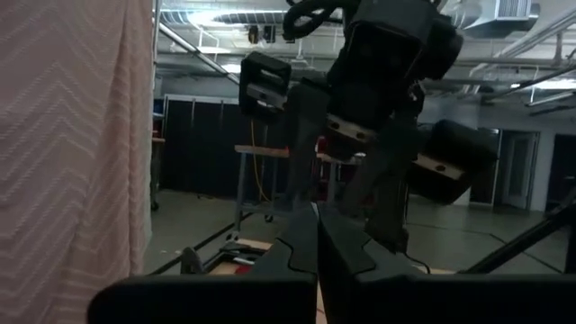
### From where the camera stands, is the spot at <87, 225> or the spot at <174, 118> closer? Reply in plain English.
I'd say the spot at <87, 225>.

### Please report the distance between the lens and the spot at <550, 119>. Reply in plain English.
About 5.150m from the camera.

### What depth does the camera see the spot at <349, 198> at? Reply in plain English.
0.172m or so.

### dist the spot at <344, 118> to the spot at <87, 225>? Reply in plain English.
Roughly 1.152m in a straight line.

